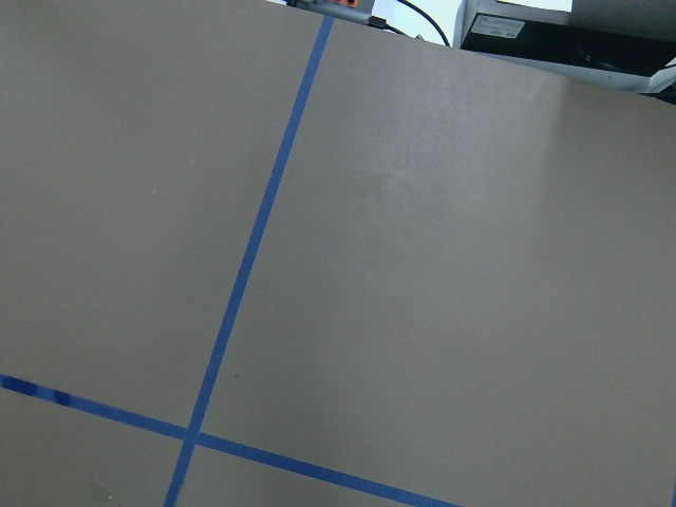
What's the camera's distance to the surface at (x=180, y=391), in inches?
16.2 in
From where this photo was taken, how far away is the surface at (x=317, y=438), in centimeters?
40.6 cm
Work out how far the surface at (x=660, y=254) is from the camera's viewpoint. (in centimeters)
43.3 cm
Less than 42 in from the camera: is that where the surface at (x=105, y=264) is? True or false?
true
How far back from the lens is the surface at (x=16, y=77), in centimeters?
45.4 cm
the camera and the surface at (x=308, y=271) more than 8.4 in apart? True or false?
true
